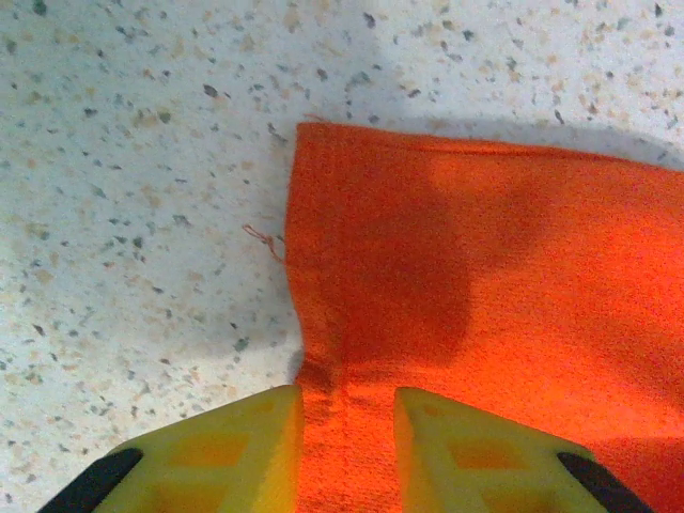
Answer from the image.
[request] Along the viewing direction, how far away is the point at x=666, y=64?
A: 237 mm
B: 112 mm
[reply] B: 112 mm
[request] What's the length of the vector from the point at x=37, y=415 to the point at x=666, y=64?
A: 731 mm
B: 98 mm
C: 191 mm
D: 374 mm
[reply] C: 191 mm
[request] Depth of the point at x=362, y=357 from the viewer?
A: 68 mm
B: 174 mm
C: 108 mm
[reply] C: 108 mm
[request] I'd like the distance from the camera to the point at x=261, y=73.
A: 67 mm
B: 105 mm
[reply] B: 105 mm
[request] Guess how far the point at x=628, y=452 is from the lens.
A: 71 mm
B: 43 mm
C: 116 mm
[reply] C: 116 mm
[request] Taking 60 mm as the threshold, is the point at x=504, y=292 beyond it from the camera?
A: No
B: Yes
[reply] B: Yes
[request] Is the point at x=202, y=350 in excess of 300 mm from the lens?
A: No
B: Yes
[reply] A: No
